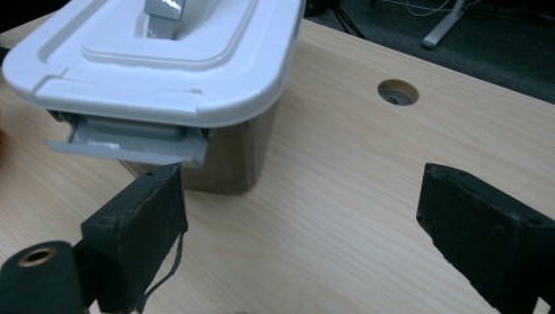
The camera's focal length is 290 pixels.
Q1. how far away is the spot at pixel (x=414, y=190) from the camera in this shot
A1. 10.5 in

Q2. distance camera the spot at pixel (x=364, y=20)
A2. 67.6 in

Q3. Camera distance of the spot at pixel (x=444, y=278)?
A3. 8.7 in

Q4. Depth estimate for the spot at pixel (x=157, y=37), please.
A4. 7.1 in

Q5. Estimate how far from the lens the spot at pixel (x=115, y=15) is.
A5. 7.9 in

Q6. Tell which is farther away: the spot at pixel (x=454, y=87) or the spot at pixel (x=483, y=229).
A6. The spot at pixel (x=454, y=87)

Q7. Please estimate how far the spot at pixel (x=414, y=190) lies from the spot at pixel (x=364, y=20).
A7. 68.2 in

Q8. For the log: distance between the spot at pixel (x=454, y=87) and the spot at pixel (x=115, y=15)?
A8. 14.7 in

